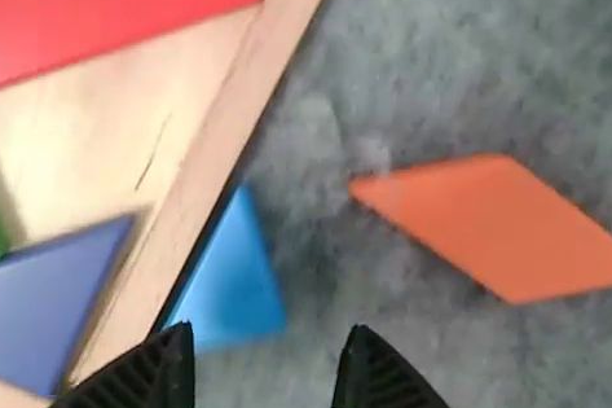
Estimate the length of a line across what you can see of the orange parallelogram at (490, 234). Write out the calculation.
Physical size: about 2.6 cm
Opposite edges: (465, 273), (532, 173)
Size in pixels = sqrt((532 - 465)^2 + (273 - 173)^2) = 120 px
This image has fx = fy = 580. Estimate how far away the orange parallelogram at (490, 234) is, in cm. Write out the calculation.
Depth = focal length * physical size / size in pixels = 580 * 2.6 / 120 = 12.6 cm
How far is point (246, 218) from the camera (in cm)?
13.1
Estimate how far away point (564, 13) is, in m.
0.126
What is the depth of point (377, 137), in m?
0.132
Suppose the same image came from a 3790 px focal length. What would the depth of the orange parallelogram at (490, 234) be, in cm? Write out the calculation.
Depth = focal length * physical size / size in pixels = 3790 * 2.6 / 120 = 82.1 cm
